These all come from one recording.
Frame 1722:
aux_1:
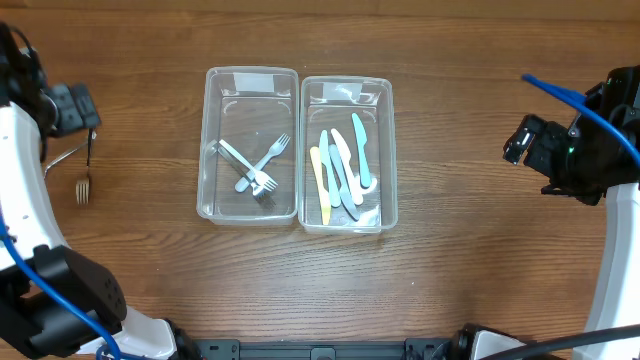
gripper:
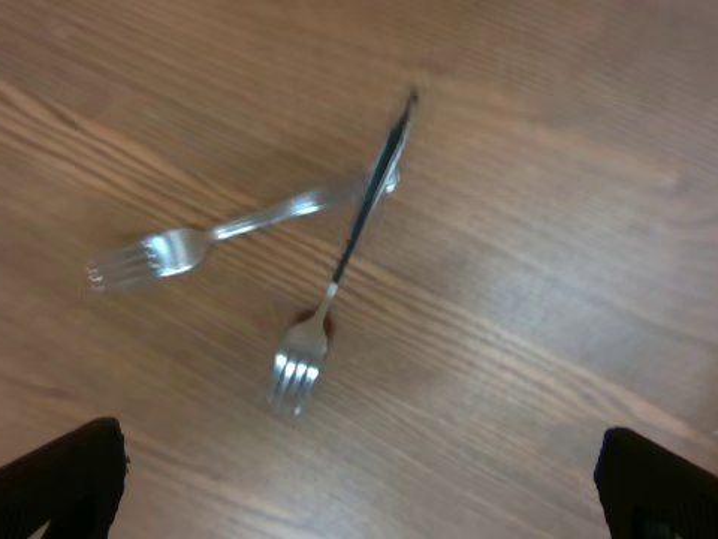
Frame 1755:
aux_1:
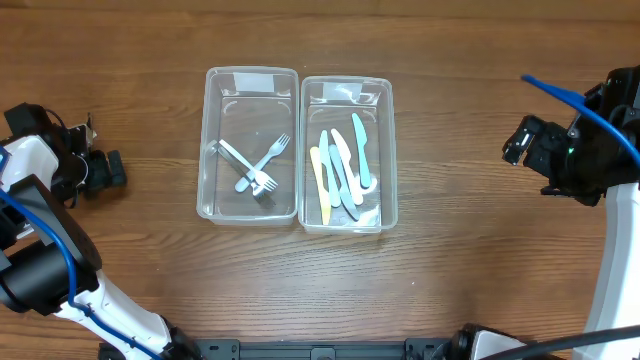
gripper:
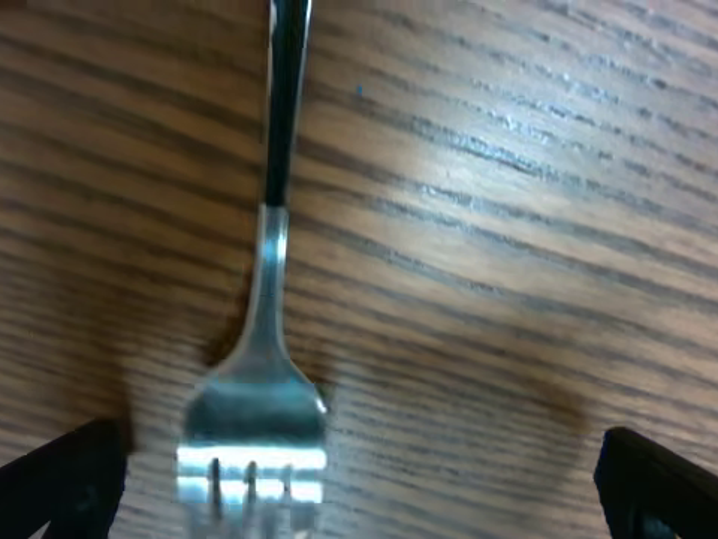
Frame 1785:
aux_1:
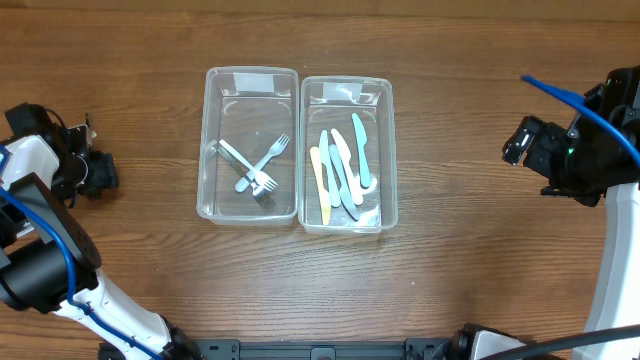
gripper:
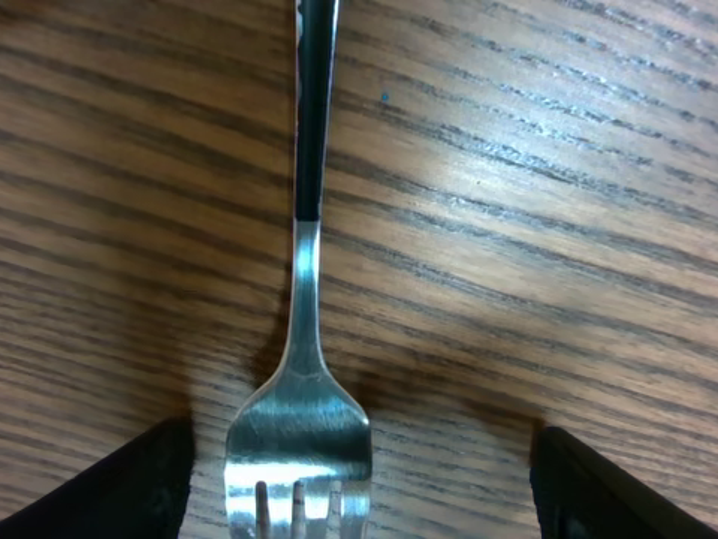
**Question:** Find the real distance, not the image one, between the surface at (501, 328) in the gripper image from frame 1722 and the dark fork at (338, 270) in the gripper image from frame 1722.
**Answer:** about 10.2 cm

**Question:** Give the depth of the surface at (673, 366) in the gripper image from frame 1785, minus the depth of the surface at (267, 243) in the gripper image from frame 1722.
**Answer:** -20.6 cm

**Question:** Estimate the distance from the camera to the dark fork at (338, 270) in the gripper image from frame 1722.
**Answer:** about 29.3 cm

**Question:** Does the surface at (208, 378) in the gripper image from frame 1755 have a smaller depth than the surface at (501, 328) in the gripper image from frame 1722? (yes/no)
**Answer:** yes

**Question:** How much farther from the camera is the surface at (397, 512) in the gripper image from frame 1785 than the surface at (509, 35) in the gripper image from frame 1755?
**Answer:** 2.1 cm

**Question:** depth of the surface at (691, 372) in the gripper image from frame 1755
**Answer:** about 9.8 cm

